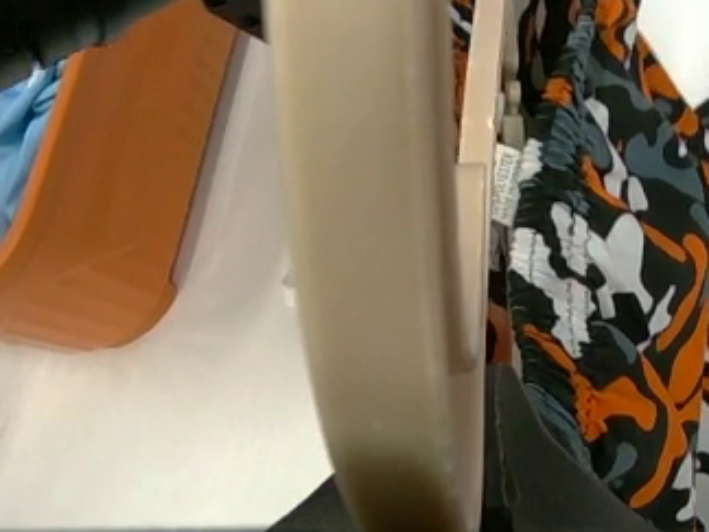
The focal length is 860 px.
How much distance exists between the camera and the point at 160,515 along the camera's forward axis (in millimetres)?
569

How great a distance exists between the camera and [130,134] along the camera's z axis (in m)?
0.53

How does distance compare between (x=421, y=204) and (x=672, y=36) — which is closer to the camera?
(x=421, y=204)

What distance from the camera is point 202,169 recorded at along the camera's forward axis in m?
0.63

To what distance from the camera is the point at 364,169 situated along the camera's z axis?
5.6cm

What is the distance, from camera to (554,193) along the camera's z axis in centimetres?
24.2

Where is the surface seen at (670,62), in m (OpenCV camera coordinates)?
(0.201, -0.130, 0.524)

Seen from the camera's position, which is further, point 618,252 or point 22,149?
point 22,149

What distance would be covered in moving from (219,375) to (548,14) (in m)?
0.39

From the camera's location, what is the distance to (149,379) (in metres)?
0.60

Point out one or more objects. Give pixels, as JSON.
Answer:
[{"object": "wooden hanger", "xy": [370, 132]}]

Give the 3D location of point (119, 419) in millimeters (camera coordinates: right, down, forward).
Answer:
(-156, 103, 602)

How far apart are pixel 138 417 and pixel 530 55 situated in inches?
16.83

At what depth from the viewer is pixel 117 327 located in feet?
1.90

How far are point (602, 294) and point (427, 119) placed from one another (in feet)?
0.66

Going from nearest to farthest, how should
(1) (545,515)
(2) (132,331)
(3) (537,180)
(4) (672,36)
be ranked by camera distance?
(1) (545,515) < (3) (537,180) < (4) (672,36) < (2) (132,331)

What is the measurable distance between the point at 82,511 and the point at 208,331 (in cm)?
14.4

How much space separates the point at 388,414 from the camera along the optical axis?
0.205 feet
